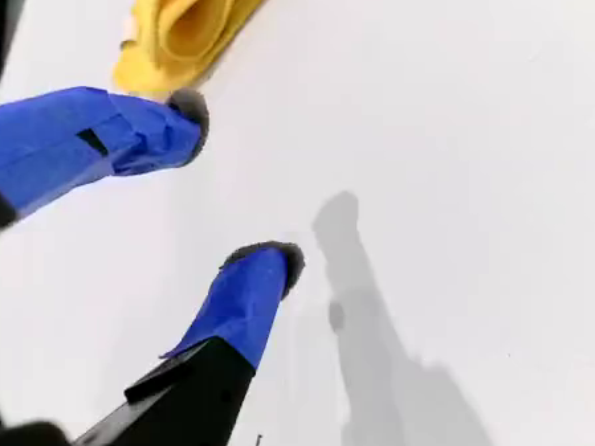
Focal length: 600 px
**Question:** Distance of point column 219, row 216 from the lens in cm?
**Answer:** roughly 22.0 cm

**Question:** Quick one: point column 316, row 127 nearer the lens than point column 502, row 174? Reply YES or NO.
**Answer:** NO

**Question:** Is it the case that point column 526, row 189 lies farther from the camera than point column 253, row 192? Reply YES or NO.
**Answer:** NO

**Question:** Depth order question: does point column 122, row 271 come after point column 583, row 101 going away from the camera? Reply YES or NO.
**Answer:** YES

